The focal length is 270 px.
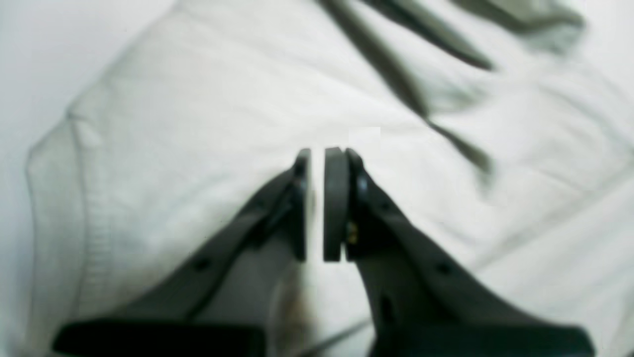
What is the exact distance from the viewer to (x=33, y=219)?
0.114 metres

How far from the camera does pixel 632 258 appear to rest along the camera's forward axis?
0.699 ft

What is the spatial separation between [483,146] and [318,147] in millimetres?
112

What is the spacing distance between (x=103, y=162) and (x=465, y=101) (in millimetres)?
203

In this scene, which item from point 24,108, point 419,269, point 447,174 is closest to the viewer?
point 419,269

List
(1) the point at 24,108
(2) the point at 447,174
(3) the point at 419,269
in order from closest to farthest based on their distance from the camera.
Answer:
(3) the point at 419,269 < (1) the point at 24,108 < (2) the point at 447,174

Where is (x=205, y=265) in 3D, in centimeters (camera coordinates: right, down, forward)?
(-2.8, 2.0, 6.4)

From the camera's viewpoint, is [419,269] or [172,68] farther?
[172,68]

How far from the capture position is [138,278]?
12.4 cm

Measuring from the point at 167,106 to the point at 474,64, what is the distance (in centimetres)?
18.4

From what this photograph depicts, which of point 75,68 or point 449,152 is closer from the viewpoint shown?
point 75,68

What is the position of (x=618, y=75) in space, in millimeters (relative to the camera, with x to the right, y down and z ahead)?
(238, -85, 210)

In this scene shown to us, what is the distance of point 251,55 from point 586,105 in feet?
0.806

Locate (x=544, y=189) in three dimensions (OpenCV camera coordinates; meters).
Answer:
(0.158, 0.006, 0.190)

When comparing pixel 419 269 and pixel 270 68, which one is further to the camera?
pixel 270 68

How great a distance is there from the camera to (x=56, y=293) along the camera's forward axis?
4.55 inches

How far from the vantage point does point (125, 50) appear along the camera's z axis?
0.123 m

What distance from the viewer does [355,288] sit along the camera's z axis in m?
0.152

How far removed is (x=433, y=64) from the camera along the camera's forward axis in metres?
0.166

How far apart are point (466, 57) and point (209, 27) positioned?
155 mm

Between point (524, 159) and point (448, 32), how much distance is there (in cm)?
10.0

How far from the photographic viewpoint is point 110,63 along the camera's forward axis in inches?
4.80

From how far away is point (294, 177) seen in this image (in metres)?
0.100
